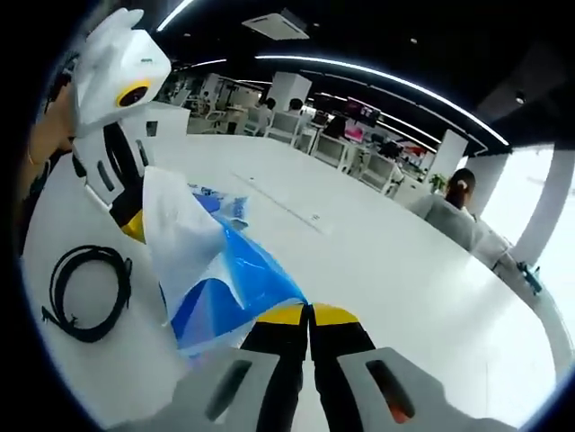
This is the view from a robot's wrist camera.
proximity winner the point at x=303, y=168 vs the point at x=186, y=240: The point at x=186, y=240
proximity winner the point at x=356, y=109 vs the point at x=344, y=123: The point at x=344, y=123
proximity winner the point at x=312, y=294 vs the point at x=341, y=147: The point at x=312, y=294
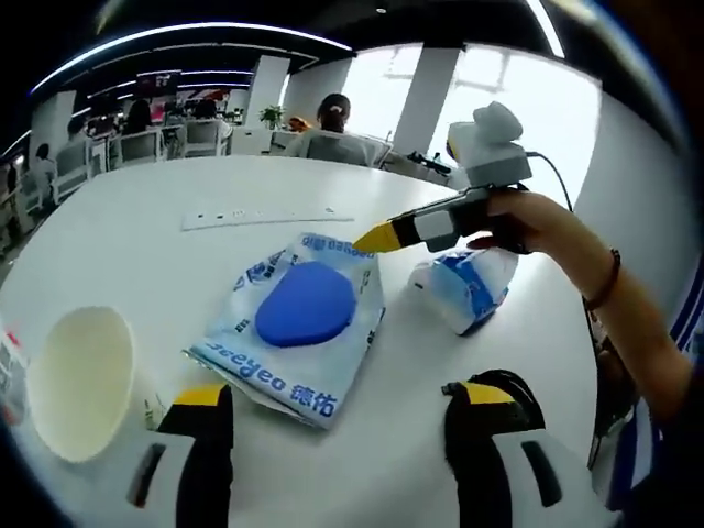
proximity winner the point at x=391, y=141 vs the point at x=248, y=377: The point at x=248, y=377
proximity winner the point at x=272, y=122 vs the point at x=360, y=87: The point at x=272, y=122
proximity winner the point at x=389, y=410 vs the point at x=158, y=199: The point at x=389, y=410
